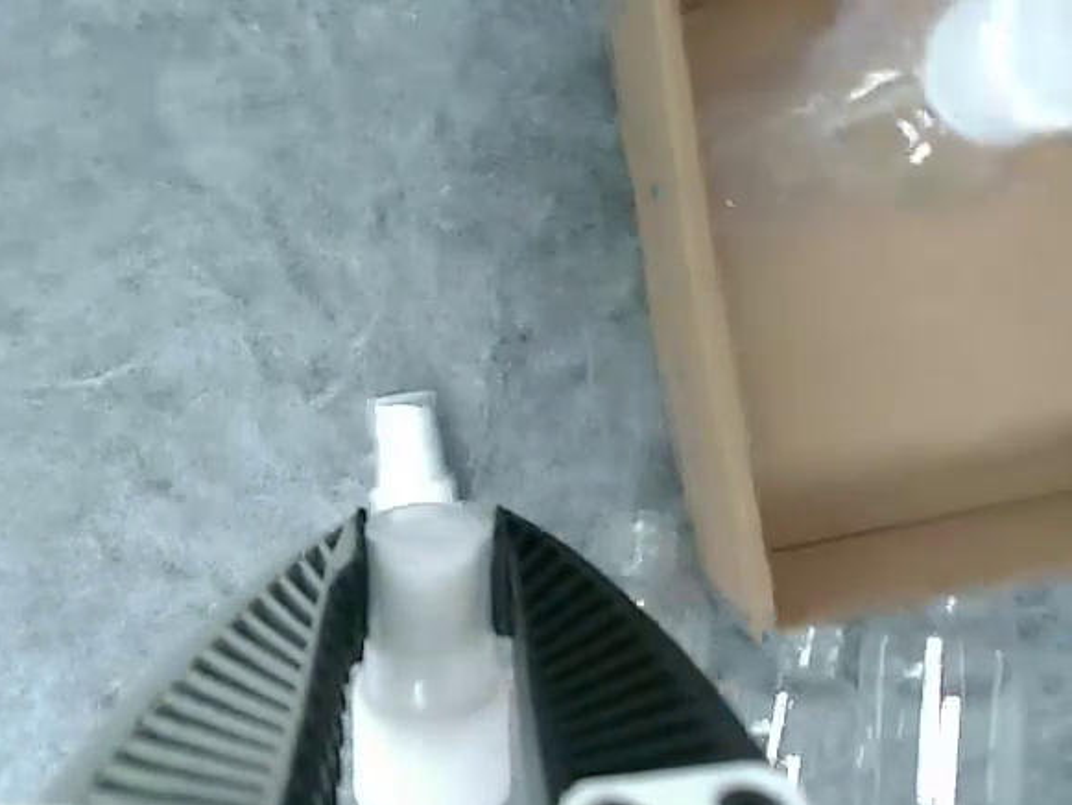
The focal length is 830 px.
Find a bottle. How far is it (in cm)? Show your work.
Position in the image: (938, 682)
Opposite edges: (873, 741), (1021, 741)
Size in the image = 1021 − 873 = 148 px
Real size ≈ 4.3 cm
Distance from the camera = focal length × real size / size in the image = 830 × 4.3 / 148 = 24.1 cm
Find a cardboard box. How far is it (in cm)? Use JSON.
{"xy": [864, 360], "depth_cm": 22.6}
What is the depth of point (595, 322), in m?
0.224
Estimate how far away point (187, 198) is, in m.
0.220
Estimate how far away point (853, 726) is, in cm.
24.5
